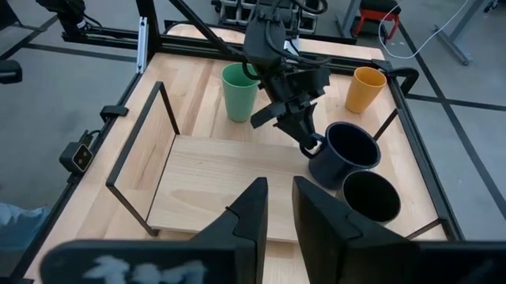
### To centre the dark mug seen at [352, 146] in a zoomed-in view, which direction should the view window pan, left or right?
right

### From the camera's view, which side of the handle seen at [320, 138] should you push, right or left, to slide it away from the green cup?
left

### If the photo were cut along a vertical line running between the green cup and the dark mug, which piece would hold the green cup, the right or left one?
left

